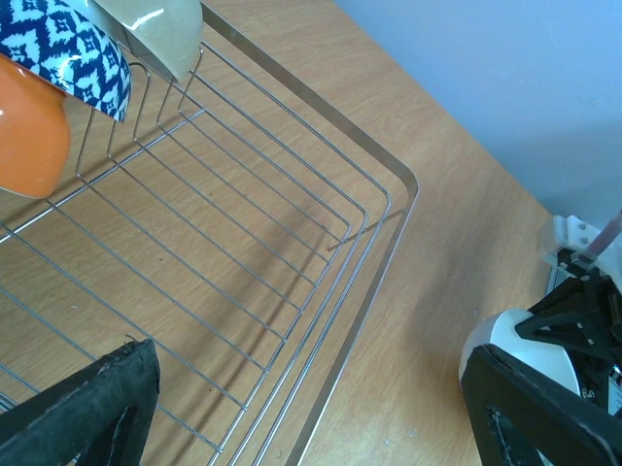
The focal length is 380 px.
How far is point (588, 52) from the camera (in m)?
0.596
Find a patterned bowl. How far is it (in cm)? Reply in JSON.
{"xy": [46, 36], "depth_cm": 19.7}
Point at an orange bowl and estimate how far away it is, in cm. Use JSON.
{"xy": [35, 135], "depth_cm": 20.4}
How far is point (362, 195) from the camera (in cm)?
46.8
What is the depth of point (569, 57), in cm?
61.1
